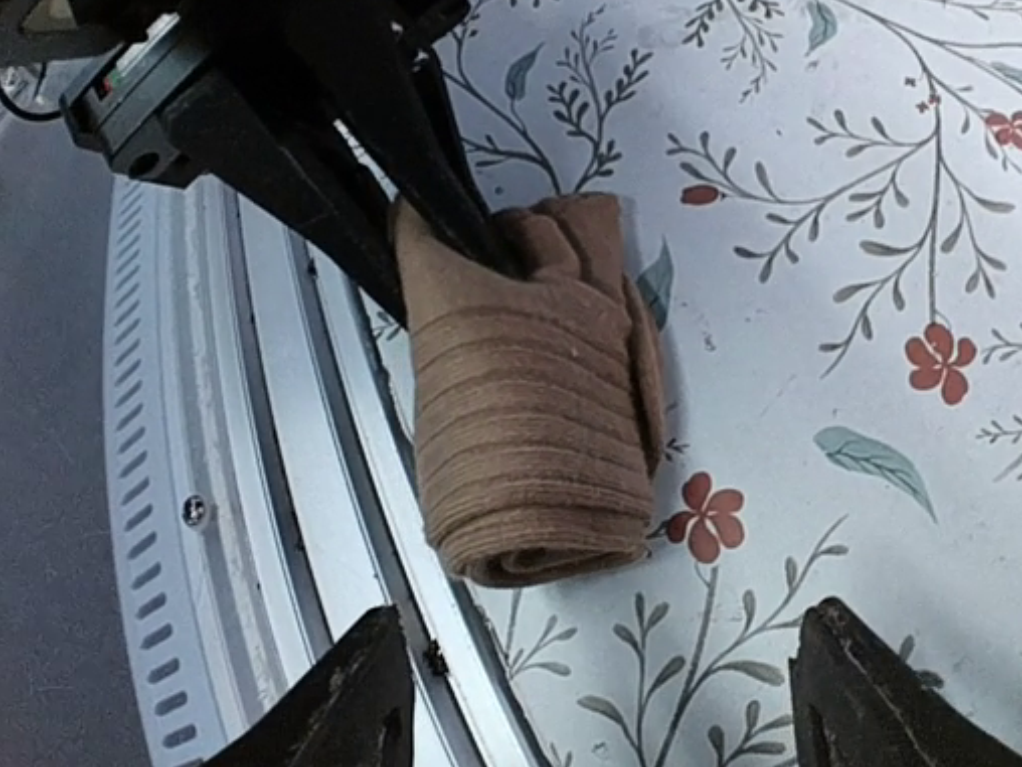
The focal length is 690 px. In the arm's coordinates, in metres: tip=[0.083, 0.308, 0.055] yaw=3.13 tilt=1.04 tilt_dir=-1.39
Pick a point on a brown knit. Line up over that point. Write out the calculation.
Brown knit: at (540, 371)
Where the gripper would land: (674, 646)
Gap right in the image ~ -0.013 m
Gap up in the image ~ 0.048 m
Image right, in the arm's axes = (cos(yaw), sin(yaw)) = (cos(3.13), sin(3.13)) = (-1.000, 0.012)
Image up, in the arm's axes = (-sin(yaw), cos(yaw)) = (-0.012, -1.000)
Move = gap right * image right + gap up * image up = -0.013 * (-1.000, 0.012) + 0.048 * (-0.012, -1.000) = (0.012, -0.048) m
Goal = tip + move = (0.083, 0.308) + (0.012, -0.048) = (0.095, 0.260) m
Length of the move = sqrt(0.012**2 + (-0.048)**2) = 0.049 m
Lined up before moving (within 0.02 m)? 0.049 >= 0.02, so no
